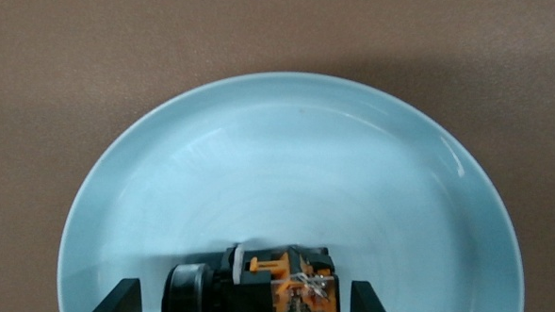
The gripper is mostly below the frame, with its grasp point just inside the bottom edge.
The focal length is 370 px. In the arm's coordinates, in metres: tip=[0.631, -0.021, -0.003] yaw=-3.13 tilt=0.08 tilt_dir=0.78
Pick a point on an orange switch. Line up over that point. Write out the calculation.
Orange switch: at (266, 311)
Going straight down, the gripper lands at: (245, 301)
Offset right in the picture ≈ 0.011 m
Offset up in the picture ≈ 0.011 m, after correcting for the viewing angle (in raw pixels, the point is below the landing spot)
Picture right, in the arm's axes = (cos(yaw), sin(yaw)) = (cos(-3.13), sin(-3.13)) = (-1.000, -0.012)
Picture up, in the arm's axes = (-sin(yaw), cos(yaw)) = (0.012, -1.000)
Move = offset right × picture right + offset up × picture up = 0.011 × (-1.000, -0.012) + 0.011 × (0.012, -1.000) = (-0.011, -0.011) m
New position = tip + move = (0.631, -0.021) + (-0.011, -0.011) = (0.620, -0.032) m
Distance to move = √((-0.011)² + (-0.011)²) = 0.016 m
Lined up before the move (within 0.02 m)? 0.016 < 0.02, so yes
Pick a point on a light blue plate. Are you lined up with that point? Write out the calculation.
Light blue plate: at (293, 159)
Going straight down, the gripper lands at: (245, 301)
Offset right in the picture ≈ 0.023 m
Offset up in the picture ≈ 0.065 m
Picture right, in the arm's axes = (cos(yaw), sin(yaw)) = (cos(-3.13), sin(-3.13)) = (-1.000, -0.012)
Picture up, in the arm's axes = (-sin(yaw), cos(yaw)) = (0.012, -1.000)
Move = offset right × picture right + offset up × picture up = 0.023 × (-1.000, -0.012) + 0.065 × (0.012, -1.000) = (-0.022, -0.065) m
New position = tip + move = (0.631, -0.021) + (-0.022, -0.065) = (0.609, -0.086) m
Distance to move = √((-0.022)² + (-0.065)²) = 0.069 m
Lined up (within 0.02 m)? 0.069 ≥ 0.02, so no
